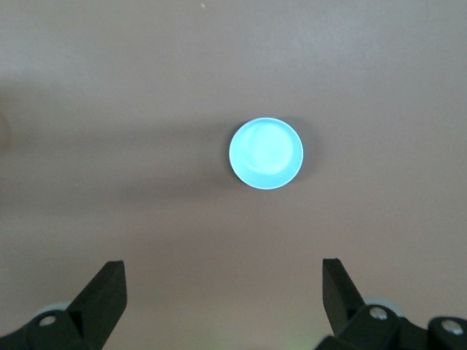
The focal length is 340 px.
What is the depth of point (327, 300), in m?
0.140
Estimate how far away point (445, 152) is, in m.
0.569
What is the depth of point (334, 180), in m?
0.592
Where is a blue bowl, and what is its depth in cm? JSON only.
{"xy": [265, 154], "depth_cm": 58.3}
